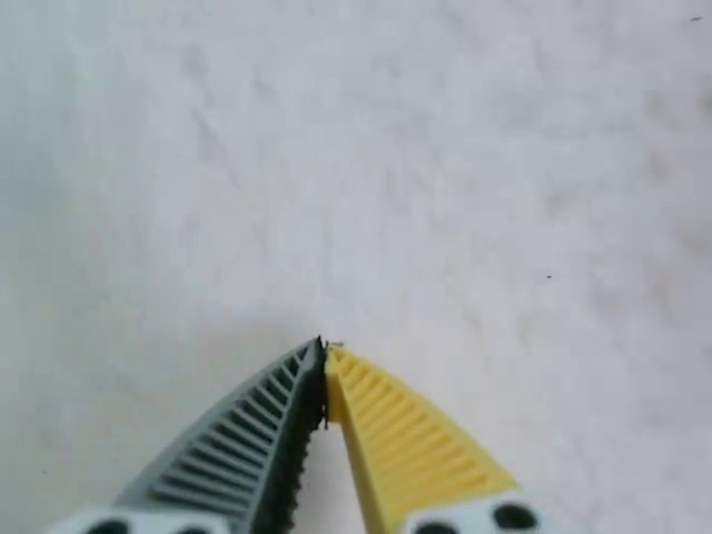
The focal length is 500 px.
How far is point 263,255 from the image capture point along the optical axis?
0.508ft

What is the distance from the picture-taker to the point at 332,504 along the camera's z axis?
0.460 ft

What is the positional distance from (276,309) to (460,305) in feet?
0.180

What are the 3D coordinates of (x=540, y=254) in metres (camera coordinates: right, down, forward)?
(0.053, -0.004, 0.146)

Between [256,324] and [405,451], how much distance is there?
0.244ft

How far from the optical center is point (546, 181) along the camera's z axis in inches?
5.89

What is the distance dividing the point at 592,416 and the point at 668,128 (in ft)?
0.285

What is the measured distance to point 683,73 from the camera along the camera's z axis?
0.150 m

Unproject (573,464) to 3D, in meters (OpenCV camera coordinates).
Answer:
(0.058, 0.053, 0.137)

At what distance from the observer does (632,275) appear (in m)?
0.143

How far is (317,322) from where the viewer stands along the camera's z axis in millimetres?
150

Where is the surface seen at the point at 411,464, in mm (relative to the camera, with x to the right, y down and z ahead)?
(9, 34, 87)

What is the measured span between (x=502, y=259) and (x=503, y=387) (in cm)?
3.7

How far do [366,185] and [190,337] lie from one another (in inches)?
2.80

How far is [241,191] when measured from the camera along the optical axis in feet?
0.521

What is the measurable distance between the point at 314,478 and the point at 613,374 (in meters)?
0.088

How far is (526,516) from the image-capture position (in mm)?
75

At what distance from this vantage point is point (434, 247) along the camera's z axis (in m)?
0.150
